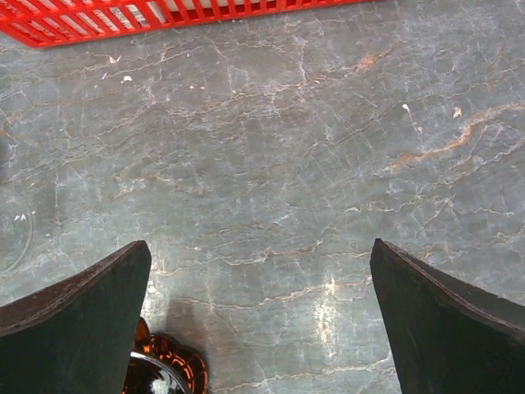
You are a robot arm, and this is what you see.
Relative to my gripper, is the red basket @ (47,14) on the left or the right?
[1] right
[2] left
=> 2
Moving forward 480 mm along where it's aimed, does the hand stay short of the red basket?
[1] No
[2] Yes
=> 1
